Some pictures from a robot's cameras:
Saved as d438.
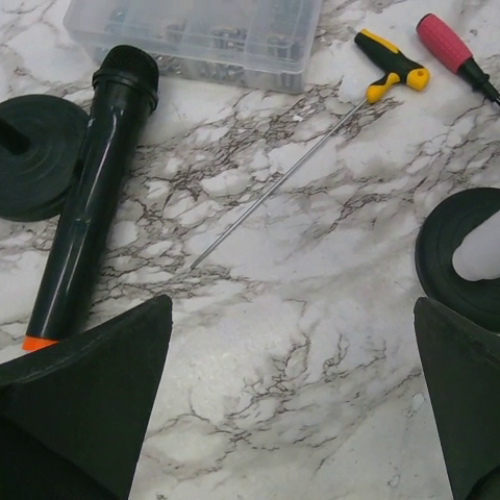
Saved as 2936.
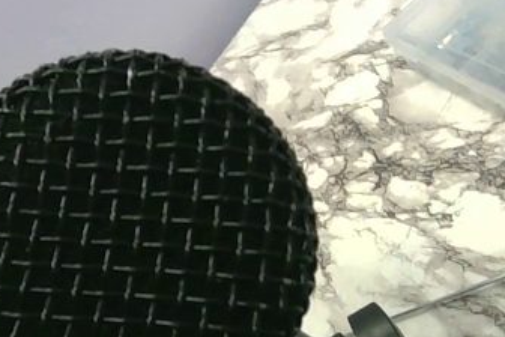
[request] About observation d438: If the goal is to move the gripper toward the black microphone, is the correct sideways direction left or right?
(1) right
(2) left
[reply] 2
